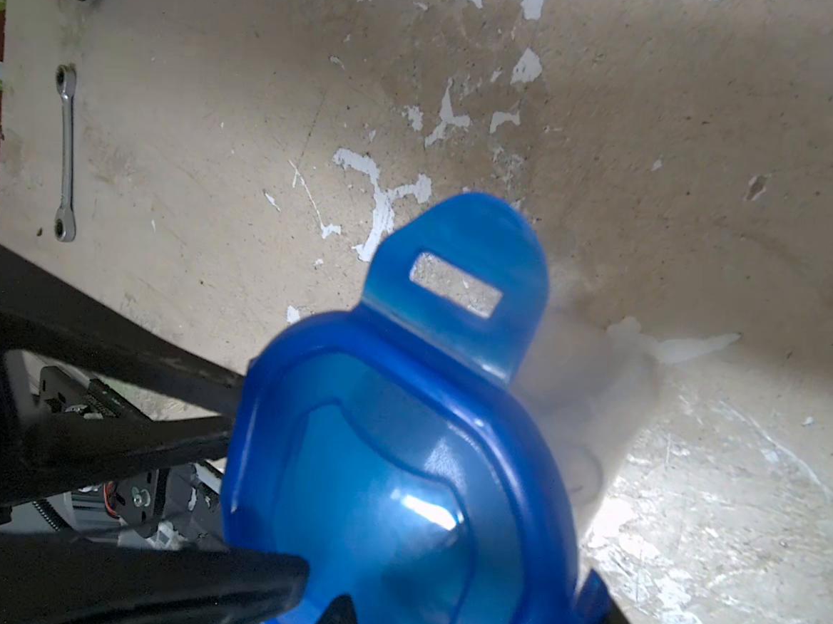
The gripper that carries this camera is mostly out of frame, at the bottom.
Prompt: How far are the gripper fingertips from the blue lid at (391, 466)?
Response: Looks like 0.034 m.

